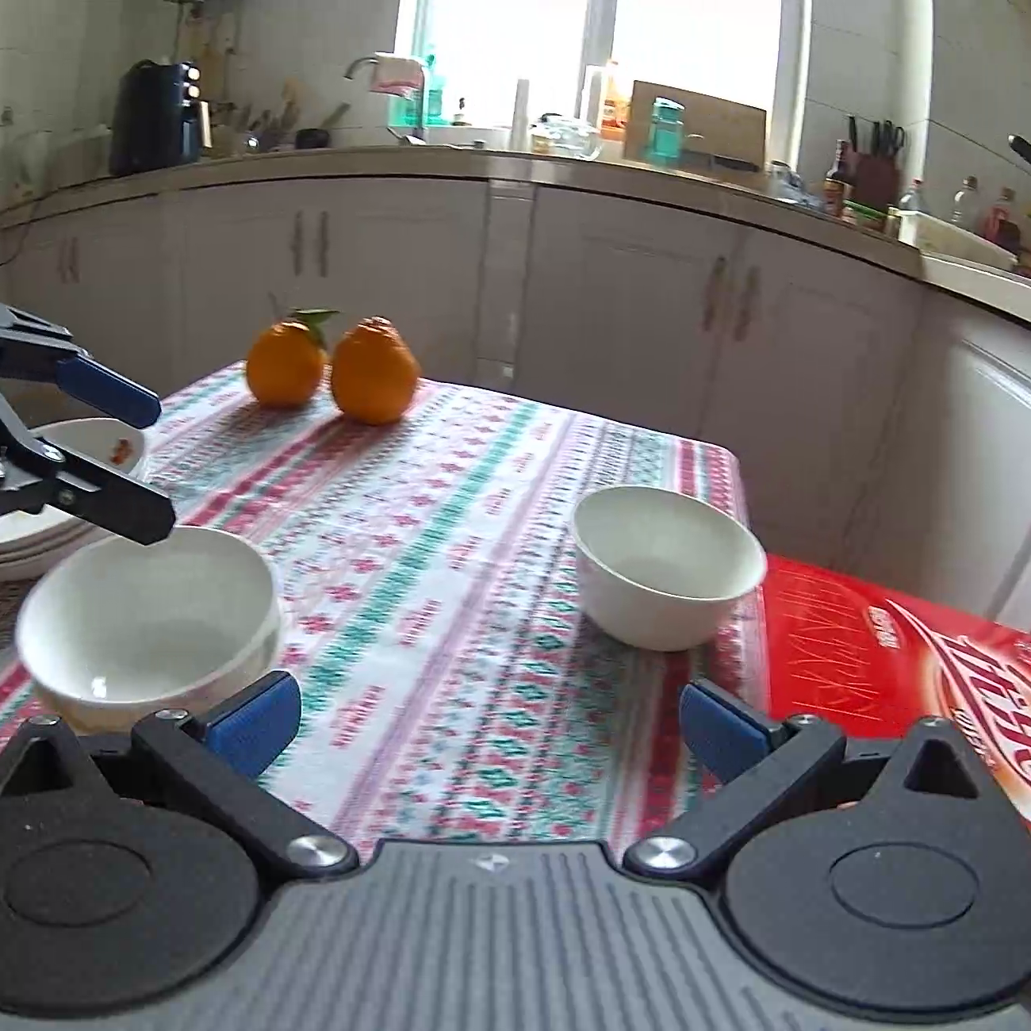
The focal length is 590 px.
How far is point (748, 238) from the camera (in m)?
0.879
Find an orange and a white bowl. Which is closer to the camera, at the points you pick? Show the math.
Orange: at (373, 366), depth ≈ 47.8 cm
White bowl: at (668, 563), depth ≈ 34.6 cm
Compare the depths: 34.6 < 47.8
Closer: white bowl
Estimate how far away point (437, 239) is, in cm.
102.4
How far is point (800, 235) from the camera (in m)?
0.823
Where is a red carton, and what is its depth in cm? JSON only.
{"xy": [867, 657], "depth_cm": 33.0}
